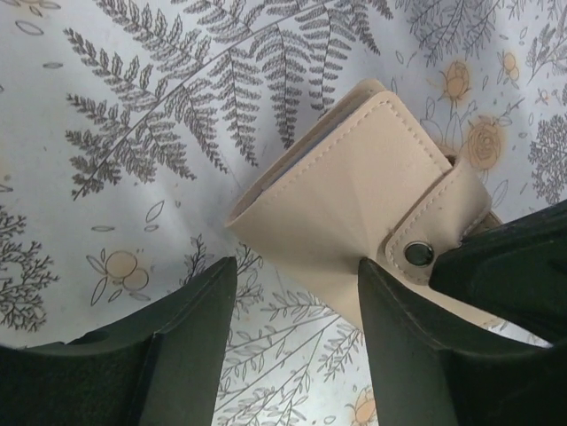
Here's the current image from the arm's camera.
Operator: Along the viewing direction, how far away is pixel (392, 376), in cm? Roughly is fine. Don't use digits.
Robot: nine centimetres
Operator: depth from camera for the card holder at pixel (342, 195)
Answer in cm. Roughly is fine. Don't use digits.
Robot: thirteen centimetres
